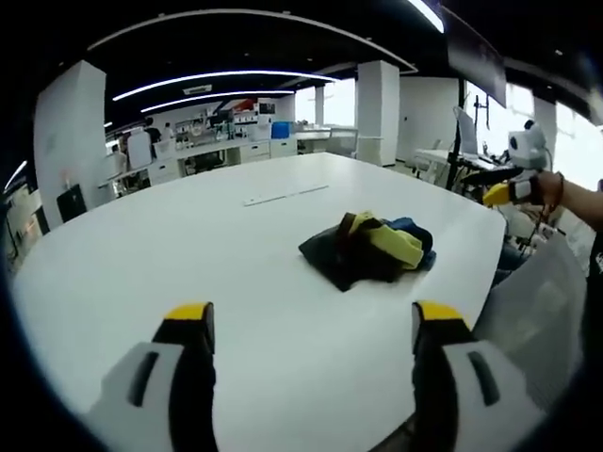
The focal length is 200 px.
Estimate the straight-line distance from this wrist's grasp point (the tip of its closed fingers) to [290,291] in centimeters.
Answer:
16.6

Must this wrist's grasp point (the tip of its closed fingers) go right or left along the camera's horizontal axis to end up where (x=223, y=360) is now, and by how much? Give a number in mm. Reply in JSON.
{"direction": "left", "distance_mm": 98}

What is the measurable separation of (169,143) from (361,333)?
8.330ft

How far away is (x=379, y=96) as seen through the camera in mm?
3671

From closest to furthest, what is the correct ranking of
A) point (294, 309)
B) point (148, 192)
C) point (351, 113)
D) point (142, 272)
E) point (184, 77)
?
1. point (294, 309)
2. point (142, 272)
3. point (148, 192)
4. point (184, 77)
5. point (351, 113)

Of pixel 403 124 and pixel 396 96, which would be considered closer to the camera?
pixel 396 96

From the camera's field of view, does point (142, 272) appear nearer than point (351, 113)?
Yes

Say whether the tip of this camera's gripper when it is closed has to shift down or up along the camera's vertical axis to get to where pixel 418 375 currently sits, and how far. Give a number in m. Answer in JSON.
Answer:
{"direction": "down", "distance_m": 0.020}

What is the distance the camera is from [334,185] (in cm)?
70.9

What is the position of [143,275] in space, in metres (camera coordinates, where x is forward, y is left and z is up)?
(0.278, 0.327, -0.105)

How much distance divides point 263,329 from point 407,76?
20.140 ft

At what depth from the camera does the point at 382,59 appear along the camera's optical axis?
3245 mm

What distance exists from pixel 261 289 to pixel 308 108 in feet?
24.035

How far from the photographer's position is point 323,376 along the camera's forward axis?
16.5 cm

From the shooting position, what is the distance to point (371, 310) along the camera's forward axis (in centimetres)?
24.4

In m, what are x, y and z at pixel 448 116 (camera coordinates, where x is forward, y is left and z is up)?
(3.460, -3.338, 2.566)

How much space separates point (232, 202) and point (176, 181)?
56.5 centimetres

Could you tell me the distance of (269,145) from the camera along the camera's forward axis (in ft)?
7.903

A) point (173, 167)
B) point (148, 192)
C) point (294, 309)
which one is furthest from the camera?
point (173, 167)

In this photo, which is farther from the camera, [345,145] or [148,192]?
[345,145]

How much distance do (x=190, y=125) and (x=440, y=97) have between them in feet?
22.646

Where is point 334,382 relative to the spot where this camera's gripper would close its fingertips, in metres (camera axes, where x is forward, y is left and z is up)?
(0.032, -0.027, -0.117)

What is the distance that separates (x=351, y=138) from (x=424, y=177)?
118.0 cm

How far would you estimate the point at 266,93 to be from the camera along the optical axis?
606.6 cm

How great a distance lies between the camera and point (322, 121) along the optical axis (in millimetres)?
6142

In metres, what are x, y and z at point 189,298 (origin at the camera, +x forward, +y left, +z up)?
(0.251, 0.186, -0.119)

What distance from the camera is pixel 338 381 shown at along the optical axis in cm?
15.8
